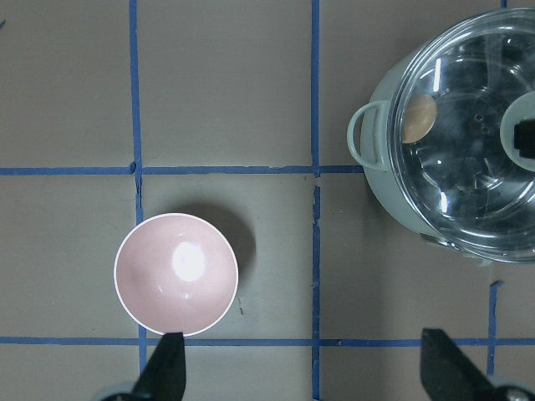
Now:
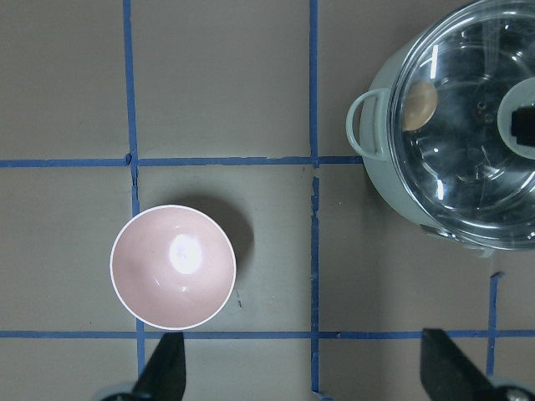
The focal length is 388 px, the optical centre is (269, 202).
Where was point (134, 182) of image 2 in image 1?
[138, 190]
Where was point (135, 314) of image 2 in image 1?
[138, 321]
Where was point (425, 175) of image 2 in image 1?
[426, 185]
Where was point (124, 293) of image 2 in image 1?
[128, 300]
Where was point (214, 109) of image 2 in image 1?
[217, 118]
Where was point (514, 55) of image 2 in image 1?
[512, 68]
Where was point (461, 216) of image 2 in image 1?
[460, 226]
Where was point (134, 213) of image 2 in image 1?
[138, 221]
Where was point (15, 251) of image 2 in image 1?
[19, 258]
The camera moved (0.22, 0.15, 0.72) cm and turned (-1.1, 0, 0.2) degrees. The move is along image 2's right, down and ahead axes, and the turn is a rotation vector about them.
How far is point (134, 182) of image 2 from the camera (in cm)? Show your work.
In image 1: (138, 190)
Lens distortion: small
With the camera's turn undone = (138, 190) rotated by (1.1, 0, -0.2) degrees = (138, 183)
Disparity in x = 138 - 134 = 4 px, too small to triangulate
Depth ≈ 51.8 cm
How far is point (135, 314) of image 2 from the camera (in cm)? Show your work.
In image 1: (138, 321)
Lens distortion: small
With the camera's turn undone = (138, 321) rotated by (1.1, 0, -0.2) degrees = (139, 313)
Disparity in x = 139 - 135 = 4 px, too small to triangulate
Depth ≈ 45.2 cm
